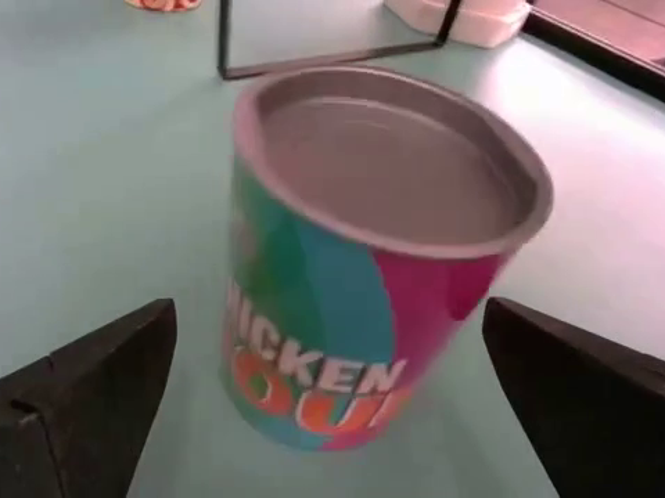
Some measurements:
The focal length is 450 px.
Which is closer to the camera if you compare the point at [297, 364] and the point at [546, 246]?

The point at [297, 364].

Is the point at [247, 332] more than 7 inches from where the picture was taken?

No.

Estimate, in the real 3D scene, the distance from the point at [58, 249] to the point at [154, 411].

About 3.9 inches.

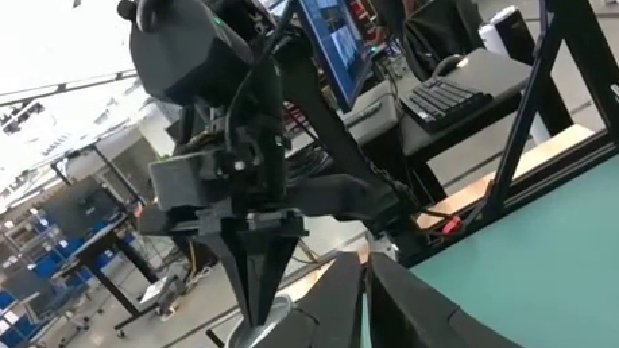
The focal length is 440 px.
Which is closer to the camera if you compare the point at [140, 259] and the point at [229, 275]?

The point at [229, 275].

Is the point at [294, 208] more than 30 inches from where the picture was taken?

No.

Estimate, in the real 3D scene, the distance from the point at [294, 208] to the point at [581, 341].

About 13.0 inches.

